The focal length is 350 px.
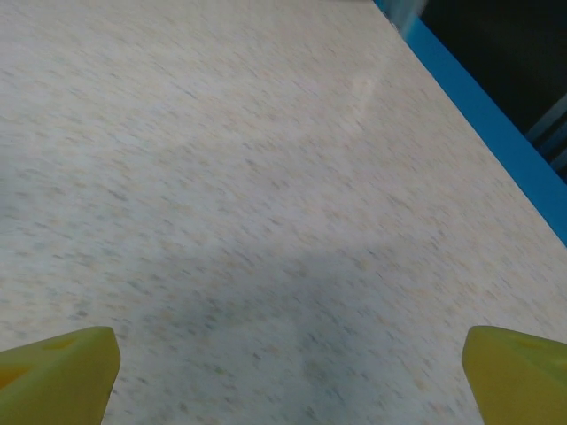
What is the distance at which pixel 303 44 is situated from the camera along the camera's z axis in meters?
0.343

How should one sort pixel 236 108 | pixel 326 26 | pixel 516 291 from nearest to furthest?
pixel 516 291 < pixel 236 108 < pixel 326 26

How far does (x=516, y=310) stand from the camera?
0.692ft

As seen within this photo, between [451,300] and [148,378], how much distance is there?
17.0 centimetres

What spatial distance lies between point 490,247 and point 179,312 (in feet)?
0.675

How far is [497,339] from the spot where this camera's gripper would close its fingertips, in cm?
5.0

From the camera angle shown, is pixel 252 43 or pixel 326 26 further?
pixel 326 26

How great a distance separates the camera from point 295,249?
206 millimetres

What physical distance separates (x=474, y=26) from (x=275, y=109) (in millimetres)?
275

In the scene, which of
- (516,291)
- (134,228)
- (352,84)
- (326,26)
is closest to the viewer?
(134,228)

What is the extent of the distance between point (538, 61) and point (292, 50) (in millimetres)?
231

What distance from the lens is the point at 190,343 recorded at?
0.165 meters

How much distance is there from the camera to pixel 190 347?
16.4 centimetres

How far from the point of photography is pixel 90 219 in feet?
0.631

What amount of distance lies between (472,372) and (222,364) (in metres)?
0.111

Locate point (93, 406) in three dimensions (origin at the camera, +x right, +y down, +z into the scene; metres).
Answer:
(-0.047, 0.047, 0.084)

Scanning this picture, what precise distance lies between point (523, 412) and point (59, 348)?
10.2 cm

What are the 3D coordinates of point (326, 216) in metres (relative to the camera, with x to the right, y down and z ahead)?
(0.027, 0.000, 0.225)

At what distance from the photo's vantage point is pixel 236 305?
180mm

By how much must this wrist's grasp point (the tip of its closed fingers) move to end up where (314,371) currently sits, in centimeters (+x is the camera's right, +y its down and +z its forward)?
(1.3, 4.1, 7.5)

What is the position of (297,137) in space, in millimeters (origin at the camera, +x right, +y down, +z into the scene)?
(9, -59, 263)

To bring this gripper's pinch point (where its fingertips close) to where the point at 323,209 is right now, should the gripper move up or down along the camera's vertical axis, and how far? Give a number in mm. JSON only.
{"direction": "up", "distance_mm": 39}

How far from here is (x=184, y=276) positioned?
0.602ft

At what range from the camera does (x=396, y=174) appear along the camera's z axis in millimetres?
260

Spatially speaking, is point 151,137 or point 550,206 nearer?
point 151,137

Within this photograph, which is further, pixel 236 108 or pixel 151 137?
pixel 236 108

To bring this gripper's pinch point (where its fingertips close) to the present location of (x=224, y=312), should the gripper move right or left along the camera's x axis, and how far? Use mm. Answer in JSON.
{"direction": "left", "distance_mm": 32}
